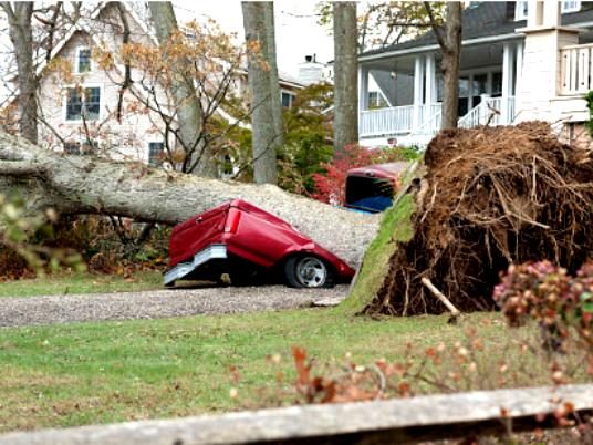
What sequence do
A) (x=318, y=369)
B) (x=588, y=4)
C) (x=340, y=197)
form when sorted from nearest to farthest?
(x=318, y=369) → (x=340, y=197) → (x=588, y=4)

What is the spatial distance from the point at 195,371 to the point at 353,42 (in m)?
23.1

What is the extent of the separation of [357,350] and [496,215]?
404 centimetres

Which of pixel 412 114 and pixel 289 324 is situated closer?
pixel 289 324

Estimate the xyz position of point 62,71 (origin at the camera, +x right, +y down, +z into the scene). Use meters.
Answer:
(-4.63, -2.99, 23.62)

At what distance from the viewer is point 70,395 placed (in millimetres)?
8939

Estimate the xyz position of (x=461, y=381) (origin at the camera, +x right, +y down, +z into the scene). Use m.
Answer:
(0.79, 0.75, 5.65)

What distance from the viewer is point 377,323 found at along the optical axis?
42.6ft

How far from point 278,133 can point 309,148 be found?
1.12 metres

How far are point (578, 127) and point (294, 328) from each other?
852 cm

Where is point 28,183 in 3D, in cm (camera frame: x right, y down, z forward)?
(-481, -70, 2137)

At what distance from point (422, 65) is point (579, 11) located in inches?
246

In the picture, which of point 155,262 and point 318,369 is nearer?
point 318,369

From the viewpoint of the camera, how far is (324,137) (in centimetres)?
3612

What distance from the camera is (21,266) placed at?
73.4ft

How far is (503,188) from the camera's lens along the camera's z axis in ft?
46.1

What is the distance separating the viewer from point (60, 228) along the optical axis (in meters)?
23.1

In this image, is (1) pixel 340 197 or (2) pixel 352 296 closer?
(2) pixel 352 296

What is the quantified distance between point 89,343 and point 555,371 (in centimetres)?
744

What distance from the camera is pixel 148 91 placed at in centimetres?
2334

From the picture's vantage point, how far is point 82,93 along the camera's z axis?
938 inches

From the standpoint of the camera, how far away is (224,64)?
24.7m

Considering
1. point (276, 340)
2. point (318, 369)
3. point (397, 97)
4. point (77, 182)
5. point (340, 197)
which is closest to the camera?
point (318, 369)
